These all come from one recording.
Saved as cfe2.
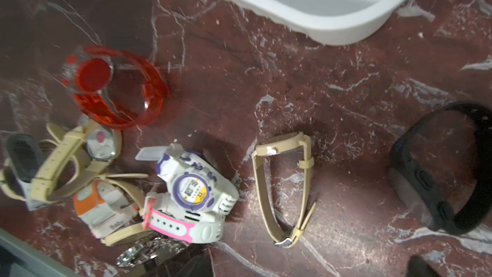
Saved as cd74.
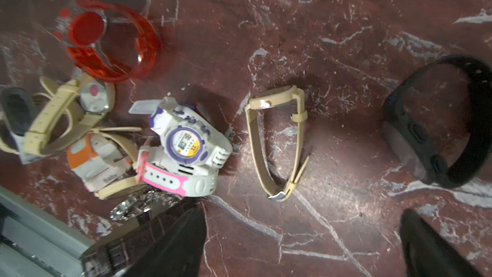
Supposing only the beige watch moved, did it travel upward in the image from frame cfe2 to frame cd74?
yes
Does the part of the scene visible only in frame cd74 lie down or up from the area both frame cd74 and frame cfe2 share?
down
